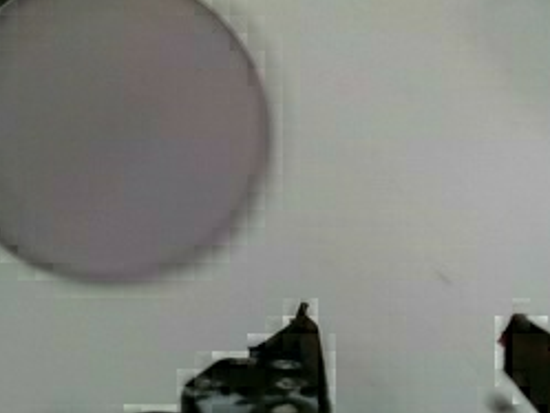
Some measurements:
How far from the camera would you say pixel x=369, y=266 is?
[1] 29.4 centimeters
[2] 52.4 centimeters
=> 2
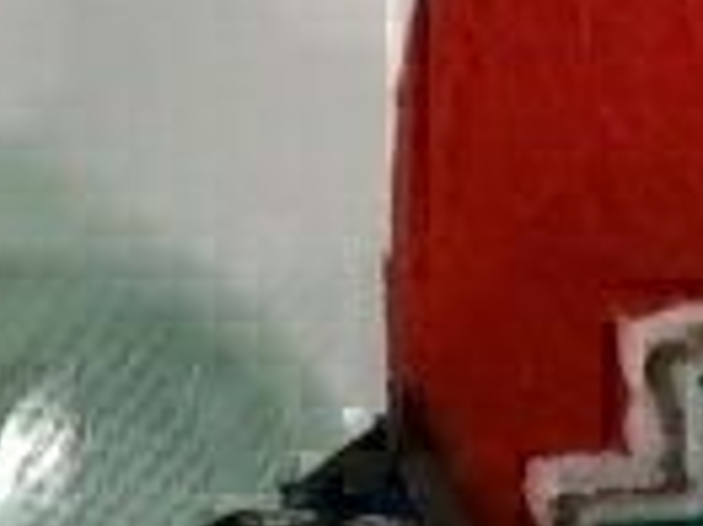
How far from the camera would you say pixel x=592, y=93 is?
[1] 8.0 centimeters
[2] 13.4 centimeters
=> 2
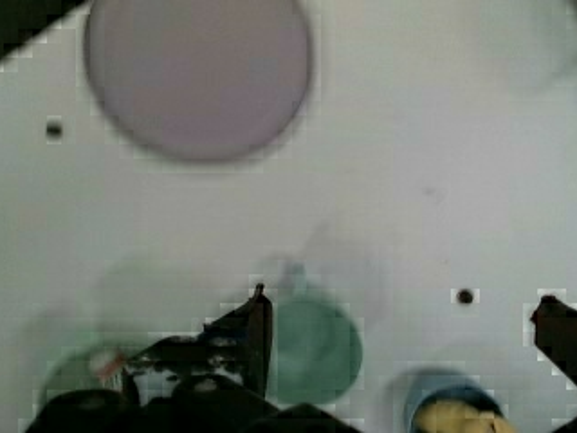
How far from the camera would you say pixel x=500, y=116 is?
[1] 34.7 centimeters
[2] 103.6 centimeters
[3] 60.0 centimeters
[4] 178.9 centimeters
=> 3
